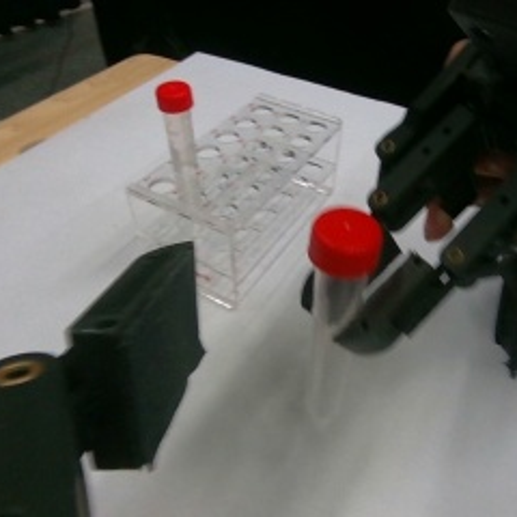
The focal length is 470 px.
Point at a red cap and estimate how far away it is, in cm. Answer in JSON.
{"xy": [345, 242], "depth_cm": 13.2}
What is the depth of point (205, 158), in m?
0.322
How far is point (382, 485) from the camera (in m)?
0.244
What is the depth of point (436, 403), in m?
0.278
